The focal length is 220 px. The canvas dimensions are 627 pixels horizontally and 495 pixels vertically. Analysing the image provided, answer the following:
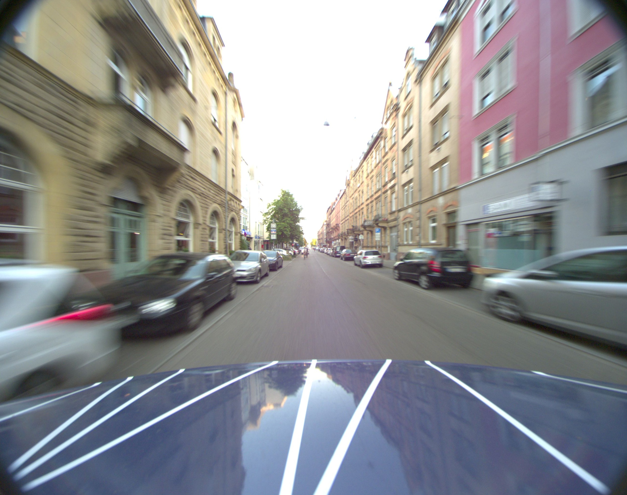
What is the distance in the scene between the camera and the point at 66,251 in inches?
211

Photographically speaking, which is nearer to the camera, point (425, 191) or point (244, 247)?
point (425, 191)

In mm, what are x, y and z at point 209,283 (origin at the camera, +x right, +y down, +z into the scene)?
(-2314, 739, 4855)

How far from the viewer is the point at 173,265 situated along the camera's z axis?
4.99 metres

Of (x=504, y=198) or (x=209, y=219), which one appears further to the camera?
(x=209, y=219)

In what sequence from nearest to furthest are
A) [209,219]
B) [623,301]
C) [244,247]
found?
[623,301]
[209,219]
[244,247]

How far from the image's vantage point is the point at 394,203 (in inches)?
940

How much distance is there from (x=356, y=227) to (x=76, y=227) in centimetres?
3886

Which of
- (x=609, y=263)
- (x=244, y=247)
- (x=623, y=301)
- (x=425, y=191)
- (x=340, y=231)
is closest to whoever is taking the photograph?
(x=623, y=301)

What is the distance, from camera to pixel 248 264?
9972 mm

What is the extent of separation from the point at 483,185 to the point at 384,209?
1532cm

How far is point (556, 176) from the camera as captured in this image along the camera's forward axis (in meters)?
7.83

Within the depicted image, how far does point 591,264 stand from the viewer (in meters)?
3.32

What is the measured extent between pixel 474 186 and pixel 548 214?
4.32 metres

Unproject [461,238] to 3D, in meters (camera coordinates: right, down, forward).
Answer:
(8.70, -0.68, 13.09)

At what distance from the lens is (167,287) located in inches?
172

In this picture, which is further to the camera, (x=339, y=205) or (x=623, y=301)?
(x=339, y=205)

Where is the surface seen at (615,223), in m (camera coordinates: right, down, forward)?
(9.37, -0.83, 6.86)

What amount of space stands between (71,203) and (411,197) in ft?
67.8

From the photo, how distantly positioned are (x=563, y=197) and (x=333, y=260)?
68.2 ft

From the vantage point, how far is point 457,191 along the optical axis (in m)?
13.3

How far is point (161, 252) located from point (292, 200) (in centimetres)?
2777

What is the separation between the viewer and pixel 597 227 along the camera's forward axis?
6.76 m
